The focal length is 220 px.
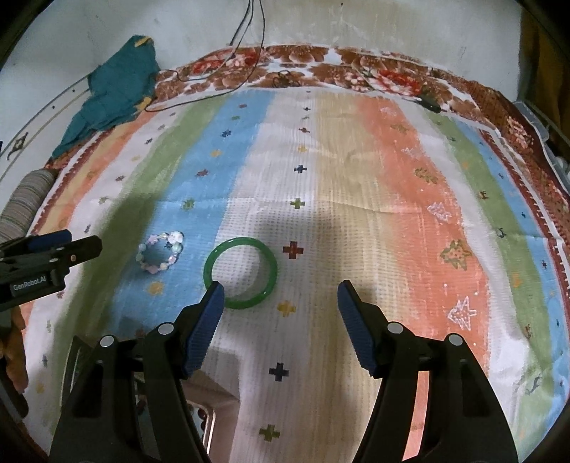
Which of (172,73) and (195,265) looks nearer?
(195,265)

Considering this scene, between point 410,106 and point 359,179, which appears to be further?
point 410,106

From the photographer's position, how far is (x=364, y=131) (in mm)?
340

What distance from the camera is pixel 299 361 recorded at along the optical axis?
0.508ft

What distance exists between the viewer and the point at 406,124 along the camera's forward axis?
0.363 meters

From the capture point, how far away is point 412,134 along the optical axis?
13.37 inches

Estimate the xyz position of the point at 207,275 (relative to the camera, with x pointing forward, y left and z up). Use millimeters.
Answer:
(204, 76, -42)

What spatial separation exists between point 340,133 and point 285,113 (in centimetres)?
12.7

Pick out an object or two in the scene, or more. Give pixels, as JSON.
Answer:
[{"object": "green bangle", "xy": [240, 272]}, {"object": "beaded bracelet", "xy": [162, 252]}]

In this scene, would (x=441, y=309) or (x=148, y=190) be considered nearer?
(x=441, y=309)

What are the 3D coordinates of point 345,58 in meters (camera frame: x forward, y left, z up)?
(0.533, -0.199, 0.576)

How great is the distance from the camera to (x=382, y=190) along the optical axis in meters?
0.252

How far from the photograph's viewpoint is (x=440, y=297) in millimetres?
174

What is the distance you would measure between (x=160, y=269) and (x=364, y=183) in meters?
0.262

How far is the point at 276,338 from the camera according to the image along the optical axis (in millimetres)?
167

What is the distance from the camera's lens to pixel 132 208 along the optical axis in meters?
0.269

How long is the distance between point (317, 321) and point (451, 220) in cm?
21.2

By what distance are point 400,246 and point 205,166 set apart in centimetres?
28.6
